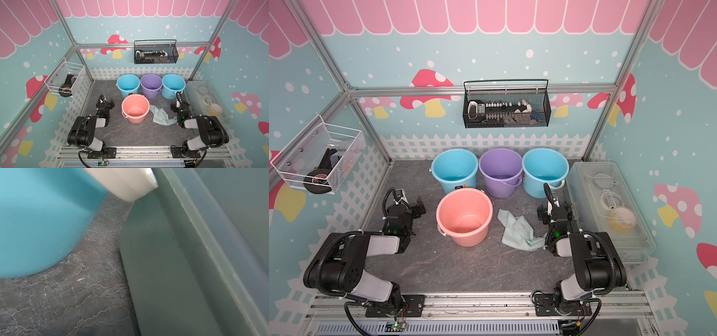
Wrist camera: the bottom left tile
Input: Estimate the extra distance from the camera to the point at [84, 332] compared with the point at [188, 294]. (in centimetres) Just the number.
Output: 4.3
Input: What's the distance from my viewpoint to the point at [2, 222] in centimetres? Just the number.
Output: 11.6
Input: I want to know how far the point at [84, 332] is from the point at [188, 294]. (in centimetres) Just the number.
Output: 9.3
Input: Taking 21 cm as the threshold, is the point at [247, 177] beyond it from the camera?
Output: No.
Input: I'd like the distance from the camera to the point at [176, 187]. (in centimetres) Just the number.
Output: 15.1
